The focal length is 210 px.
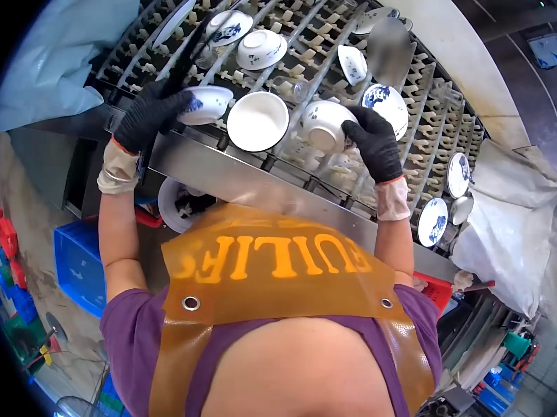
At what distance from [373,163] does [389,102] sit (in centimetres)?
26.9

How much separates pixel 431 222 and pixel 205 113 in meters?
0.66

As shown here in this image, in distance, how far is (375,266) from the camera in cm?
23.9

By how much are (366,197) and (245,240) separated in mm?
391

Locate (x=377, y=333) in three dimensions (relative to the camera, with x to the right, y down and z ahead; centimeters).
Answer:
(8.1, 10.9, 14.6)

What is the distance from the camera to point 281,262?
0.686 feet

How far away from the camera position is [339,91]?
17.38 inches

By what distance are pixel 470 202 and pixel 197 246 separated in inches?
30.13

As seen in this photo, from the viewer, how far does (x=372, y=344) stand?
0.14 meters

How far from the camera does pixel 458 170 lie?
0.51m

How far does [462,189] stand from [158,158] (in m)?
0.89

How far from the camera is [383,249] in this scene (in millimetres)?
348

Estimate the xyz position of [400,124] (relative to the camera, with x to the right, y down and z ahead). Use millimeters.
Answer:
(302, -215, 445)

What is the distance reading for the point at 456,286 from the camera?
2.058 feet

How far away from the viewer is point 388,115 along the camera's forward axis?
17.17 inches

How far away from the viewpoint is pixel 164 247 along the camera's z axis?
0.23m

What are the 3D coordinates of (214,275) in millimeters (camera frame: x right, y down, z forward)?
(-63, 64, 193)
